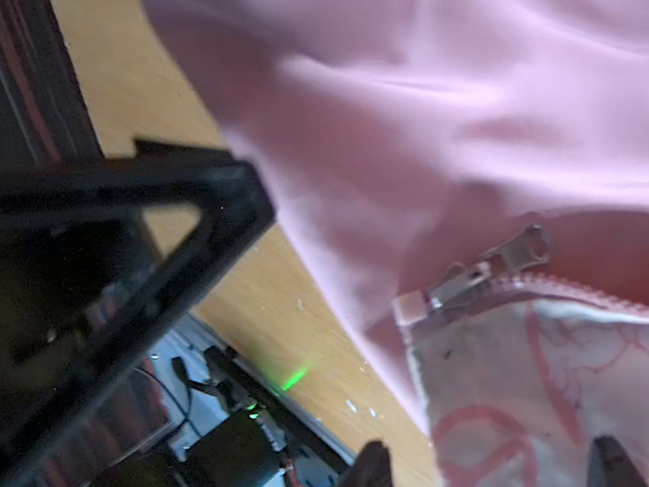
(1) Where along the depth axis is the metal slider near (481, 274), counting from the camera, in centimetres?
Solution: 13.9 cm or so.
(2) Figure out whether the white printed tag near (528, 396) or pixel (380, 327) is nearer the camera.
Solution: The nearer one is the white printed tag near (528, 396).
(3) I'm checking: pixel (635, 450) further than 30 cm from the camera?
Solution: nope
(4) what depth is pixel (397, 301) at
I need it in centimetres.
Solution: About 14.6 cm.
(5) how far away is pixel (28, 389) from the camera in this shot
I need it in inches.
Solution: It's 5.5 in away.
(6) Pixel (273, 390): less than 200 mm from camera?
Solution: nope
